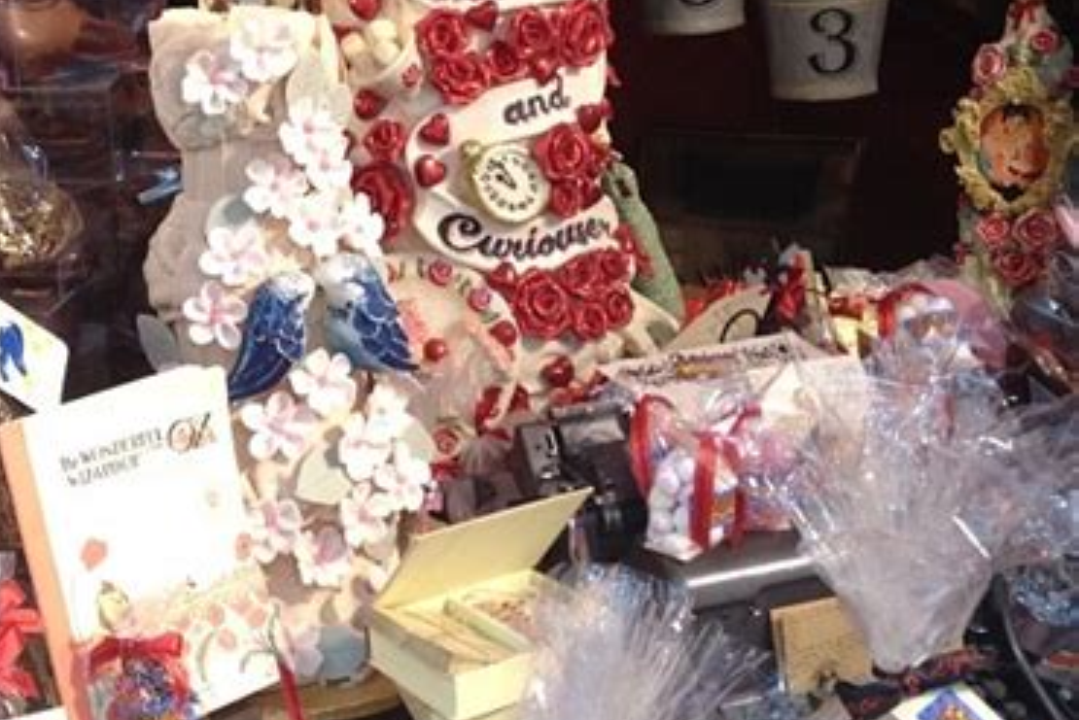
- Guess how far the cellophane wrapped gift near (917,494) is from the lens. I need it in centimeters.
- 175.5 cm
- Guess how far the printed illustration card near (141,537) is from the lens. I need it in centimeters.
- 165.5 cm
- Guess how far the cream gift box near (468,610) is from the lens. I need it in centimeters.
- 170.8 cm
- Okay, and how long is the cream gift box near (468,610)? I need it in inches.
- 5.9 in
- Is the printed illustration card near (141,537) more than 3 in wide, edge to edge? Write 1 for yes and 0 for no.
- 1
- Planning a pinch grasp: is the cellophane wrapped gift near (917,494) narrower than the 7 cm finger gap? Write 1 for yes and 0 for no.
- 0
